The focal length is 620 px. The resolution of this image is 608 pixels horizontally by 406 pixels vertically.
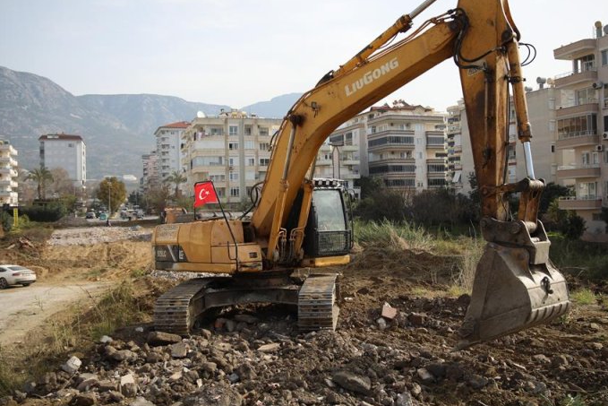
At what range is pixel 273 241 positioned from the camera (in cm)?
1114

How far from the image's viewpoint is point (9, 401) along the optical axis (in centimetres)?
812

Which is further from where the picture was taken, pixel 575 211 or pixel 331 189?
pixel 575 211

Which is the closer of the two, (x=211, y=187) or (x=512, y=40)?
(x=512, y=40)

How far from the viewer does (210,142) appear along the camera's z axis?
7749 cm

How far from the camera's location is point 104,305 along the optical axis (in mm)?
14505

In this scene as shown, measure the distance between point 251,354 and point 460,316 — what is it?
13.6 feet

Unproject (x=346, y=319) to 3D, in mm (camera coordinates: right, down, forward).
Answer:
(779, 2152, 11576)

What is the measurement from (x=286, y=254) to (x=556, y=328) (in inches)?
187

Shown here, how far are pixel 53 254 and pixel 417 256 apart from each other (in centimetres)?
2309

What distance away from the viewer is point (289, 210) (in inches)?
445

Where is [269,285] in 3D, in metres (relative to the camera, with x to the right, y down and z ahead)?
(-0.66, 1.56, 11.88)

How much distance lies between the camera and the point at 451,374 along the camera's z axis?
756cm

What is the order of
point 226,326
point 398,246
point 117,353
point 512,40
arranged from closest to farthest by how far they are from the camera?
point 512,40 → point 117,353 → point 226,326 → point 398,246

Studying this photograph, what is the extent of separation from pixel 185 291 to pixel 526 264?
6.63 metres

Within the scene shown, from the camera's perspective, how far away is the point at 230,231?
37.4 ft

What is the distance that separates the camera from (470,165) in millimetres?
68377

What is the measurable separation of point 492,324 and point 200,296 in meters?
6.35

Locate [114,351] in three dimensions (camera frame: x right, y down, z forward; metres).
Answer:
(-2.90, 2.27, 9.64)

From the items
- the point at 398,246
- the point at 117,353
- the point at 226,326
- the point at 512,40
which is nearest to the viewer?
the point at 512,40

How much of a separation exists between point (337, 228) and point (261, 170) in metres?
68.3

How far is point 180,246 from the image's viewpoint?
11878mm

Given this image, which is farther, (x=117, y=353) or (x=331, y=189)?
(x=331, y=189)
